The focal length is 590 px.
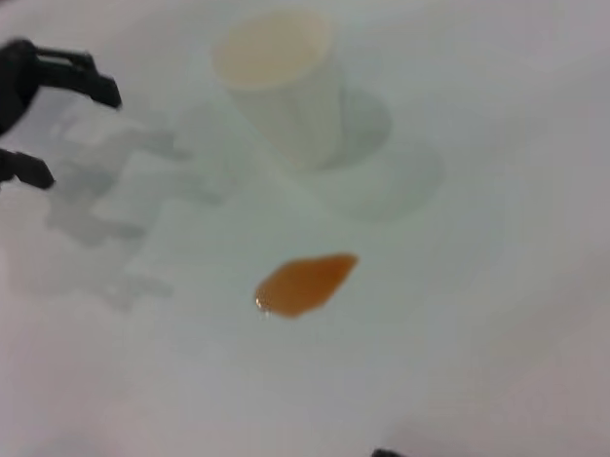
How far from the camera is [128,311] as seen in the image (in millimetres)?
350

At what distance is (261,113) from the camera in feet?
1.12

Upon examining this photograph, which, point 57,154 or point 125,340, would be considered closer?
point 125,340

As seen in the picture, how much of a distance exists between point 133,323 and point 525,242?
224 mm

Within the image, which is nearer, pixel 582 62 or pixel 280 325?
pixel 280 325

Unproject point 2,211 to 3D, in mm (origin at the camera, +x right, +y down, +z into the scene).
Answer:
(-215, -12, 425)

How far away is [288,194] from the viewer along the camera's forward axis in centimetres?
37.3

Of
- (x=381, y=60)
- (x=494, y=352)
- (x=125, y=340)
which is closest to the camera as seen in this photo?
(x=494, y=352)

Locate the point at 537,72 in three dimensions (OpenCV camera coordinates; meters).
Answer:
(0.151, -0.101, 0.385)

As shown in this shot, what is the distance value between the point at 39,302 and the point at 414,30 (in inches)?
12.53

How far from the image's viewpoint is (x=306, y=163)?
14.91 inches

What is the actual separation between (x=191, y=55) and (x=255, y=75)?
0.17 metres

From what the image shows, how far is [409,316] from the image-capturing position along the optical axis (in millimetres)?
306

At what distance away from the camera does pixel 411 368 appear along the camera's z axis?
0.29 m

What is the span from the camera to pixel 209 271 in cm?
35.3

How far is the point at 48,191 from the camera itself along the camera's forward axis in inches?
16.79

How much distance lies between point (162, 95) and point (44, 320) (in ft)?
0.63

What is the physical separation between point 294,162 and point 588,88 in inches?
7.38

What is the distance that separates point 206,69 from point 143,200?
0.422 feet

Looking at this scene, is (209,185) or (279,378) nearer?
(279,378)

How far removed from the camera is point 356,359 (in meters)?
0.30

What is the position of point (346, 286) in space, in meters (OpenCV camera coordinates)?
(0.023, 0.032, 0.324)

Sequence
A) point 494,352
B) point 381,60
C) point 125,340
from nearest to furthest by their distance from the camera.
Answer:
point 494,352
point 125,340
point 381,60
